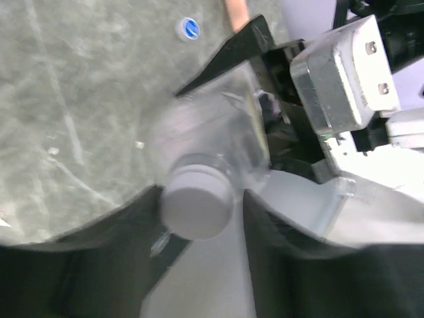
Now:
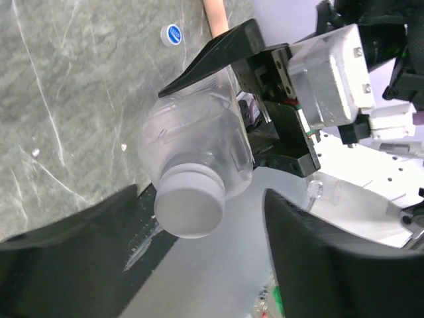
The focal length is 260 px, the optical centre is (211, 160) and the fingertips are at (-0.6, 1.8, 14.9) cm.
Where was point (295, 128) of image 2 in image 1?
[310, 131]
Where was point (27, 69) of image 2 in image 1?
[45, 70]
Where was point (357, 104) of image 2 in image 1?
[371, 107]
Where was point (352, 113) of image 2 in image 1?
[363, 118]
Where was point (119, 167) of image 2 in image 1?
[135, 165]
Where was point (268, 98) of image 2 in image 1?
[286, 97]
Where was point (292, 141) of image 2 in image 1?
[309, 144]
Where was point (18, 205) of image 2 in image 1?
[40, 201]
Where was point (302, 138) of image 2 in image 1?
[317, 142]
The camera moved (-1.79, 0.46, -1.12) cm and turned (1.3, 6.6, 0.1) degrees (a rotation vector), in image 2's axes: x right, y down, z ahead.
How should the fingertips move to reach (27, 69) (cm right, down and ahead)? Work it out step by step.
In image 1: (45, 70)
Lens distortion: small
Without the rotation = (45, 70) rotated by (-1.3, -6.6, -0.1) degrees = (1, 69)
Disparity in x = 1 − 27 = -26 px
Pixels from centre = 1 − 211 = -210 px
Depth = (focal length × move right − pixels from centre × move ahead) ÷ disparity = (260 × (-1.79) − (-210) × (-1.12)) ÷ (-26) = (-465.4 − 235.2) ÷ (-26) = -700.6 ÷ (-26) = 26.9 cm
Right of the camera ≈ -19.3 cm
Down from the camera ≈ -9.6 cm
Offset = (right, down, depth) − fingertips = (-19.3, -9.6, 26.9) − (-0.6, 1.8, 14.9) = (-18.7, -11.4, 12.0) cm
Would closing now pinch that exact spot? no
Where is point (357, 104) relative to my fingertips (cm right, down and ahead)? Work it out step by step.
In image 1: (371, 107)
Lens distortion: small
Without the rotation = (371, 107) rotated by (-1.3, -6.6, -0.1) degrees = (332, 116)
Disparity in x = 332 − 357 = -25 px
Pixels from centre = 332 − 211 = 121 px
Depth = (focal length × move right − pixels from centre × move ahead) ÷ disparity = (260 × (-1.79) − 121 × (-1.12)) ÷ (-25) = (-465.4 − (-135.52)) ÷ (-25) = -329.88 ÷ (-25) = 13.2 cm
Right of the camera = (x − centre x) × depth ÷ focal length = (357 − 211) × 13.2 ÷ 260 = 7.4 cm
Down from the camera = (y − centre y) × depth ÷ focal length = (104 − 160) × 13.2 ÷ 260 = -2.8 cm
Offset = (right, down, depth) − fingertips = (7.4, -2.8, 13.2) − (-0.6, 1.8, 14.9) = (8.0, -4.6, -1.7) cm
Would closing now pinch that exact spot? no
